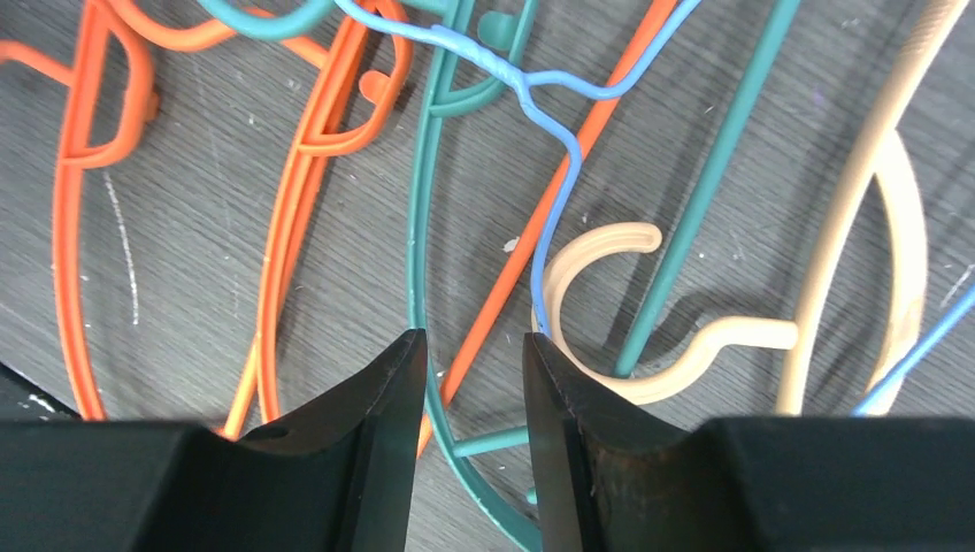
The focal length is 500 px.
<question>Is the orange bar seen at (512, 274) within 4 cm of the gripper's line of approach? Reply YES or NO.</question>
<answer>YES</answer>
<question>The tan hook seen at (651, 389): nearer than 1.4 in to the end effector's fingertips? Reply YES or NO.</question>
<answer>NO</answer>
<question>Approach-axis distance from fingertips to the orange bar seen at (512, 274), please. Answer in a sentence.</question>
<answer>Projected onto the approach axis, the distance from the fingertips to the orange bar seen at (512, 274) comes to 41 mm.</answer>
